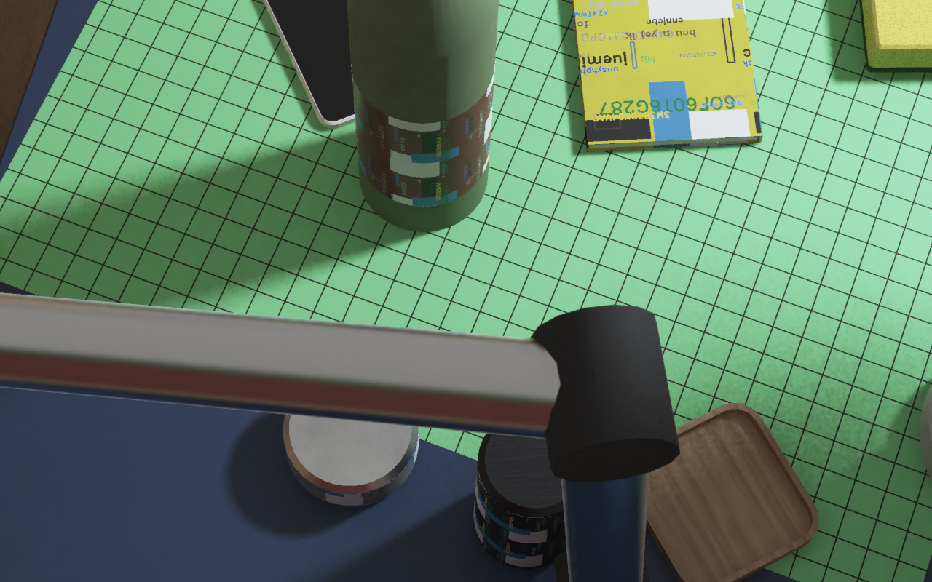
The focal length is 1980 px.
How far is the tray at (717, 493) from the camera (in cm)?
125.1
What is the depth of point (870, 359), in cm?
130.1
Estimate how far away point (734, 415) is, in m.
1.281
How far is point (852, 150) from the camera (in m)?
1.362
